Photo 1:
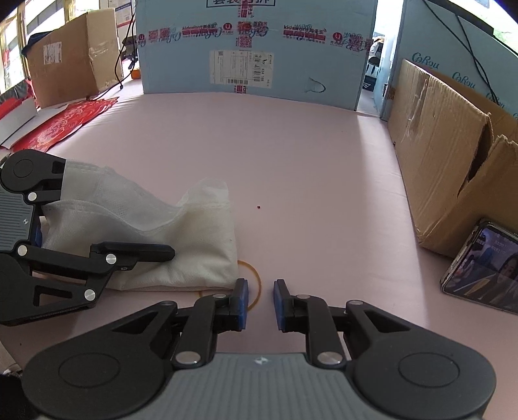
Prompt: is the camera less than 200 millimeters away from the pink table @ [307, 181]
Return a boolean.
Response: False

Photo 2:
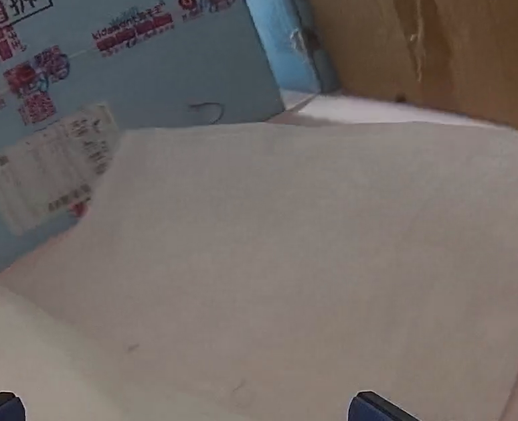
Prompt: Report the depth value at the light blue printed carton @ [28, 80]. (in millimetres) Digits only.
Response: 383

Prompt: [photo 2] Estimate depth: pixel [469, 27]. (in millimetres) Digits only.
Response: 318

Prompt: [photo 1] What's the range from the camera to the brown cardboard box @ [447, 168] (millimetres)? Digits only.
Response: 155

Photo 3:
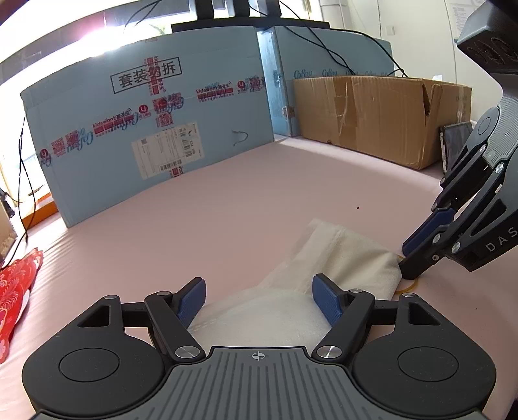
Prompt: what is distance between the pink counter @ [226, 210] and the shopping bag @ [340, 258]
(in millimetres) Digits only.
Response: 168

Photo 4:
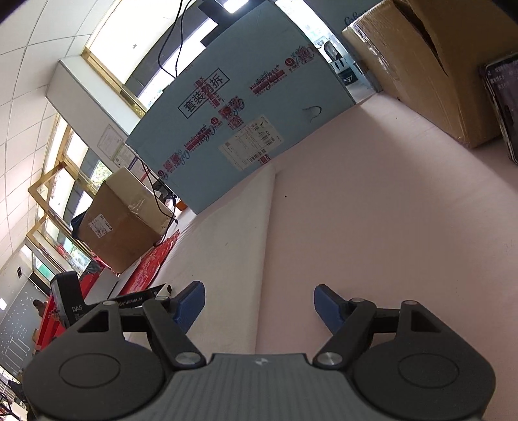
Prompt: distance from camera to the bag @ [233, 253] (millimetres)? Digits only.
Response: 308

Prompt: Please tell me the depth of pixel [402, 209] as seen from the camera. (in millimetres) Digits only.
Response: 165

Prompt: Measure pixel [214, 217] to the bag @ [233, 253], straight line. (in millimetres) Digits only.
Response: 188

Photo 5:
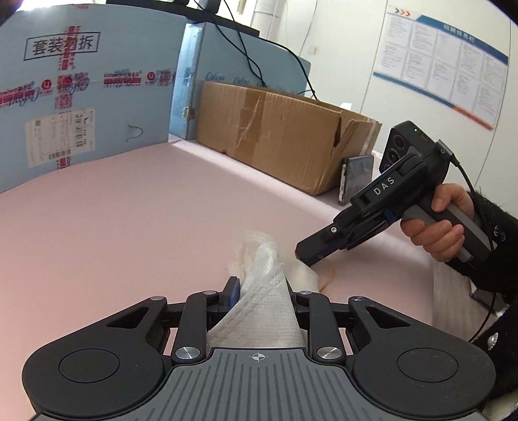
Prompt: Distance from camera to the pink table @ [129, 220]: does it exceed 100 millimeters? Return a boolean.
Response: True

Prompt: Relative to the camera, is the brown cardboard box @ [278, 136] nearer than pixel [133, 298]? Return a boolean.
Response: False

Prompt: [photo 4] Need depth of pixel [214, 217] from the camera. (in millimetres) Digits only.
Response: 478

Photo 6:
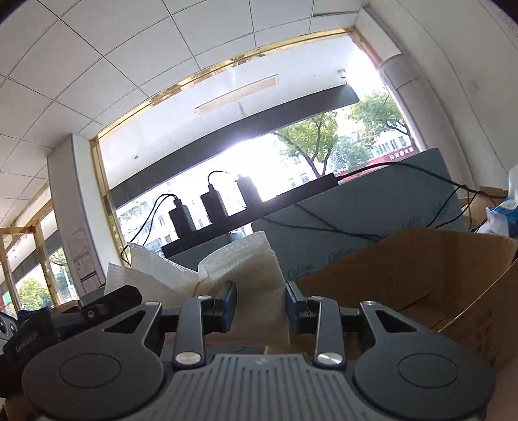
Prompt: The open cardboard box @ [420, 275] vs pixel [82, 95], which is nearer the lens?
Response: open cardboard box @ [420, 275]

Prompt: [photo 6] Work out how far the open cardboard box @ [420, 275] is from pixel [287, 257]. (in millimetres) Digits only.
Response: 262

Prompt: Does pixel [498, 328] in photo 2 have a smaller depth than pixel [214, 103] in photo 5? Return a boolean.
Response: True

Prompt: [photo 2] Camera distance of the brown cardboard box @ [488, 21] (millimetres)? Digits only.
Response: 300

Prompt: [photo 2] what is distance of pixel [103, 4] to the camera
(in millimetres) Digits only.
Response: 401

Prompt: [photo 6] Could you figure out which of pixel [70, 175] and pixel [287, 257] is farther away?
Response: pixel [70, 175]

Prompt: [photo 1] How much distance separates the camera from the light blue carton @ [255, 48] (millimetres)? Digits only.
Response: 379

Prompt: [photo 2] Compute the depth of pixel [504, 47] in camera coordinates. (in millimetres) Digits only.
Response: 300

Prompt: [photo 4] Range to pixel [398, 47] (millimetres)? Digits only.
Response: 140

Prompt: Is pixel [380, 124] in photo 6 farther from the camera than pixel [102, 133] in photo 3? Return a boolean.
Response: True

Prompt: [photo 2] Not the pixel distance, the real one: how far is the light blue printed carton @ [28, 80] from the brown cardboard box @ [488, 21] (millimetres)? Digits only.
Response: 360

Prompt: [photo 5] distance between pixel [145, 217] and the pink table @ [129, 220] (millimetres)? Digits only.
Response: 19

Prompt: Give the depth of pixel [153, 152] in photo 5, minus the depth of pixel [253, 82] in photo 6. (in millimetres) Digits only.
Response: -2269

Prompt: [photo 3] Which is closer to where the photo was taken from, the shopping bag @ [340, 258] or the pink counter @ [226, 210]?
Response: shopping bag

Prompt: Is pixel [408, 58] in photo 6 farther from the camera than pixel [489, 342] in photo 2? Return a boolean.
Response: True

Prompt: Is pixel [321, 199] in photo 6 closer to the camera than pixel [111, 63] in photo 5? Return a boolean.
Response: False

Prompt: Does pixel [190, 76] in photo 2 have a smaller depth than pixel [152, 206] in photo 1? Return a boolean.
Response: False

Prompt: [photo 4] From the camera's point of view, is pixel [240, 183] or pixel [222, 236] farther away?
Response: pixel [240, 183]

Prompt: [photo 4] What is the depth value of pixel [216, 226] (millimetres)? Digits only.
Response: 429

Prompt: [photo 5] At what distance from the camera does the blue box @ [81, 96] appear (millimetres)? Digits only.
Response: 262

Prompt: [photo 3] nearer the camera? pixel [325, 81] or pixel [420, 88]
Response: pixel [420, 88]

